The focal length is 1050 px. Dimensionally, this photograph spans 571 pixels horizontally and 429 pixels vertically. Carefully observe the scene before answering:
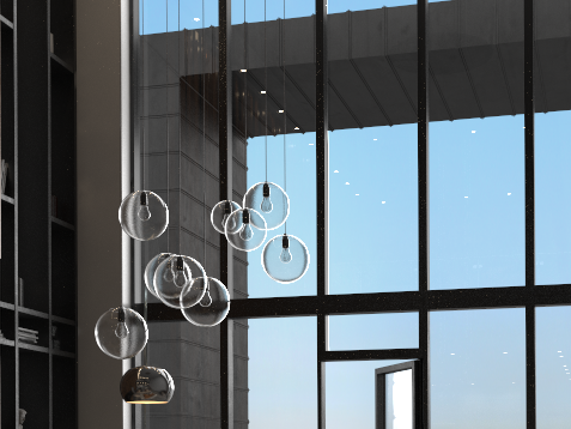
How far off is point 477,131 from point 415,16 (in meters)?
1.10

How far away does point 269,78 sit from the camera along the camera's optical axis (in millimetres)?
9449

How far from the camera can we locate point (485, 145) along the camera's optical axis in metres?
8.76

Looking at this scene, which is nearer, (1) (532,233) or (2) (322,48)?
(1) (532,233)

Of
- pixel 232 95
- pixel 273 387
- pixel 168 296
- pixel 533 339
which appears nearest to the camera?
pixel 168 296

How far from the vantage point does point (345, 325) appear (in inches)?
345

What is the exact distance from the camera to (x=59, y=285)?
9.28m

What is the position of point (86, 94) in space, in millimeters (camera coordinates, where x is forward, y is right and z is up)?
(9620, -1703, 990)

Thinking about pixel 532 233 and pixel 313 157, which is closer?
pixel 532 233

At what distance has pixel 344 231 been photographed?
8954mm

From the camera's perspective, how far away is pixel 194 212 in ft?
30.8

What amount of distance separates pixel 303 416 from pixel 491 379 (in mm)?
1604

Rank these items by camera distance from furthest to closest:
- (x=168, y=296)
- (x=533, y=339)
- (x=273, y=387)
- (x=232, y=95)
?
(x=232, y=95)
(x=273, y=387)
(x=533, y=339)
(x=168, y=296)

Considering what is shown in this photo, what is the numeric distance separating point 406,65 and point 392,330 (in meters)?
2.18

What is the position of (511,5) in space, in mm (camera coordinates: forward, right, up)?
(8959, 1829, 1638)

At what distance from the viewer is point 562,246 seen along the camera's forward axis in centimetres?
839

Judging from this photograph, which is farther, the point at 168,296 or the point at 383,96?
the point at 383,96

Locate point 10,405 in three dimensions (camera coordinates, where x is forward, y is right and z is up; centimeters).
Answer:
(811, -213, -146)

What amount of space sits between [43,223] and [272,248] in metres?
4.19

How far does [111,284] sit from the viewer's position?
9.17 metres

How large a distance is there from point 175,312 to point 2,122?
6.58 feet

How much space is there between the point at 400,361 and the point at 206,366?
17.7 metres

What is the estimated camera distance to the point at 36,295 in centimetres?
881
